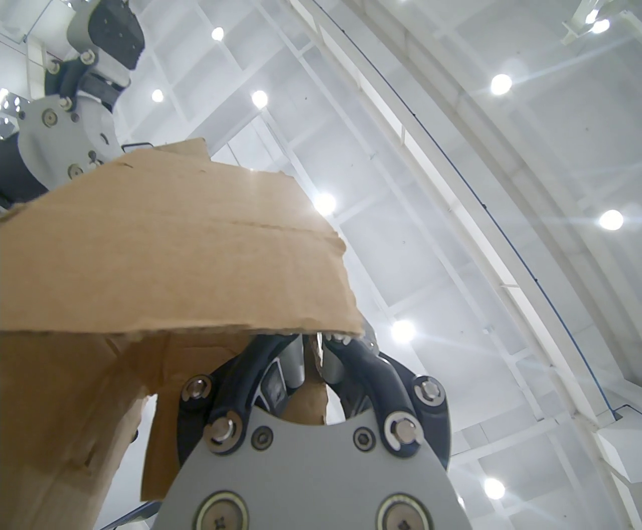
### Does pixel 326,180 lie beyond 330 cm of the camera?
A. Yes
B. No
A

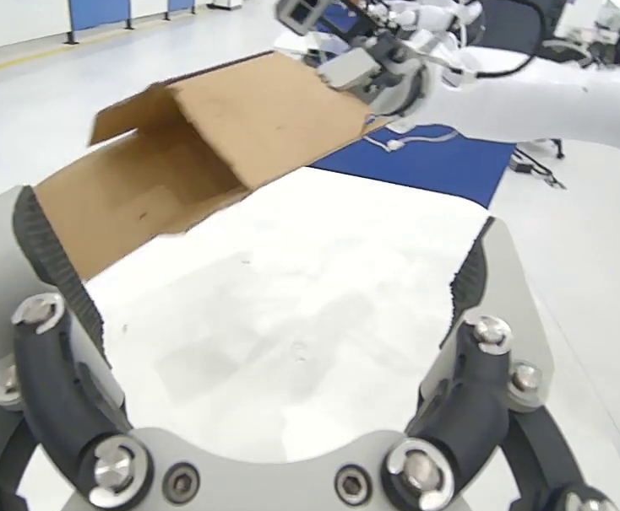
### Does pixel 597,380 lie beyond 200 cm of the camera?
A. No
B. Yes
A

